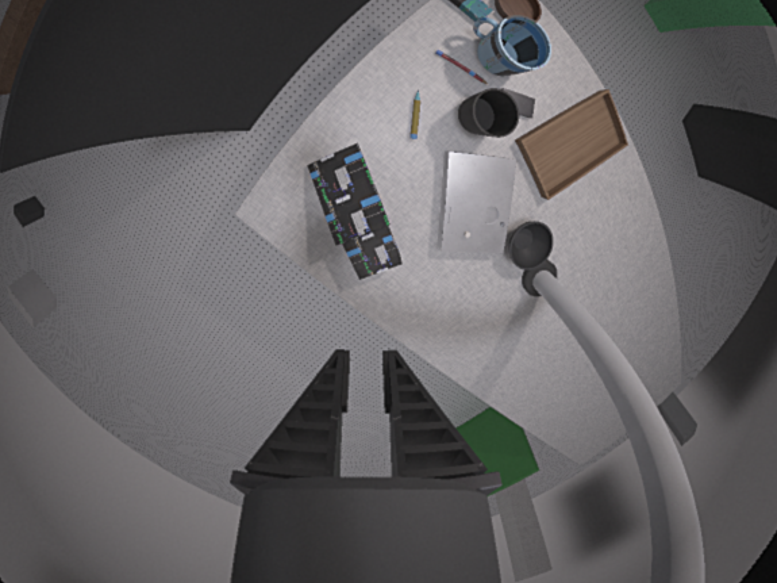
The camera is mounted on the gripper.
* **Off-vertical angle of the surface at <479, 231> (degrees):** 90 degrees
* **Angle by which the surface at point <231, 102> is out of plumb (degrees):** 0 degrees
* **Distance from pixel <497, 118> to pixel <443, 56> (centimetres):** 14.5 centimetres
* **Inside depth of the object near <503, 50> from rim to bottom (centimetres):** 10.7 centimetres
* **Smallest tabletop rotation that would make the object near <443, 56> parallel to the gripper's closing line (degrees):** 27 degrees
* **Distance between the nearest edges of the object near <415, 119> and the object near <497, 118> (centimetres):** 6.9 centimetres
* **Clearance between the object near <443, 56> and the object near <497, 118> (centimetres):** 2.7 centimetres
